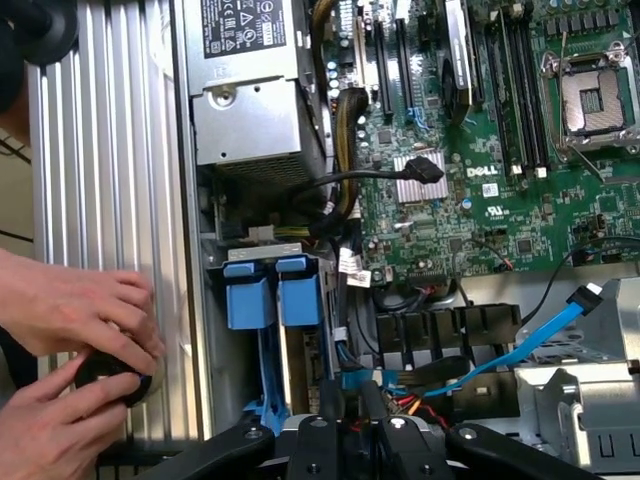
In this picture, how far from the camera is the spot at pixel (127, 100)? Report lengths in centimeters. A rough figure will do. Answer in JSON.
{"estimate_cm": 43}
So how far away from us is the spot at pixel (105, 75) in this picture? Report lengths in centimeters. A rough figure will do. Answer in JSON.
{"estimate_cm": 44}
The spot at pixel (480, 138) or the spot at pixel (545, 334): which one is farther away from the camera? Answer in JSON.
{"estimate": "spot at pixel (480, 138)"}
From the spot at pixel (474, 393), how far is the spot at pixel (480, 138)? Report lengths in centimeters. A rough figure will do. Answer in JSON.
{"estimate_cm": 22}
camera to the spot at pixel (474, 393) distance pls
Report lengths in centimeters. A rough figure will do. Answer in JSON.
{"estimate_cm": 26}
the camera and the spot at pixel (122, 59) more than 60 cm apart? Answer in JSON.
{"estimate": false}
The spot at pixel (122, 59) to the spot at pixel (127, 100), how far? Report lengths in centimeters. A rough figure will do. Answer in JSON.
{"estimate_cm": 5}
